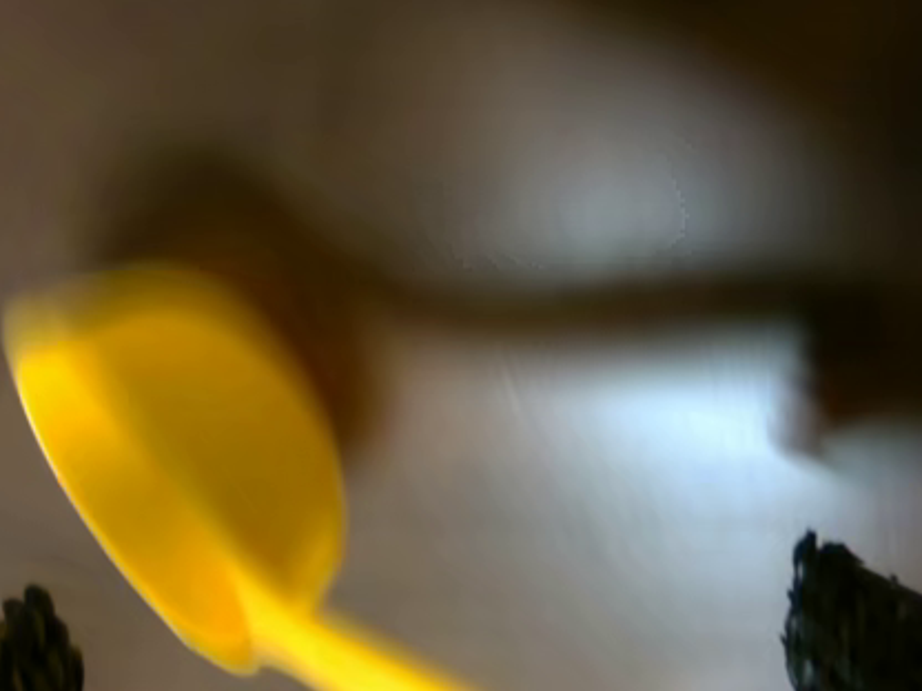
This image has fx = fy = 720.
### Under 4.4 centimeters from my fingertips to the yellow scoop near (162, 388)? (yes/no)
no

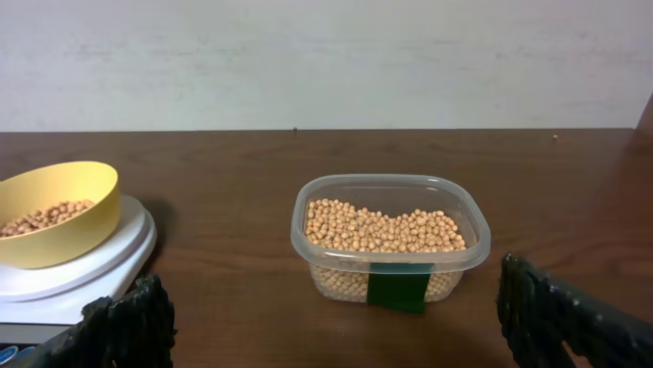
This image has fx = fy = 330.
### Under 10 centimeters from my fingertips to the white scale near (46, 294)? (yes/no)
no

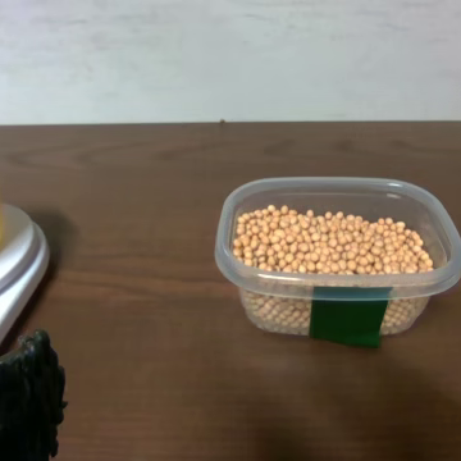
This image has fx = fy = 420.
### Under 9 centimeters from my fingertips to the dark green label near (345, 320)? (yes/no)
no

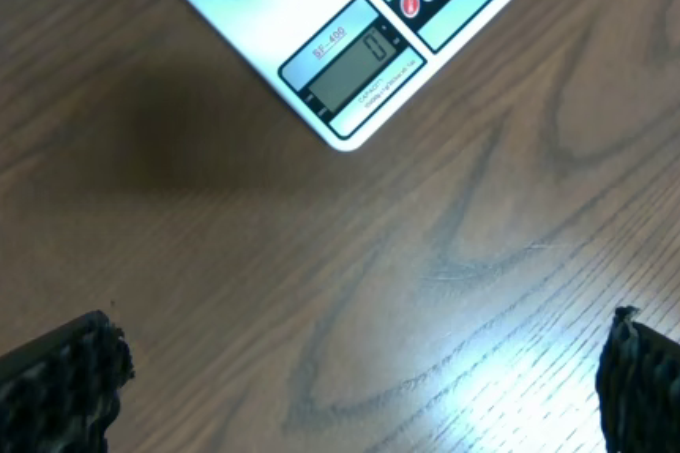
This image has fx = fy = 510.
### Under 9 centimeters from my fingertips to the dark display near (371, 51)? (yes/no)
no

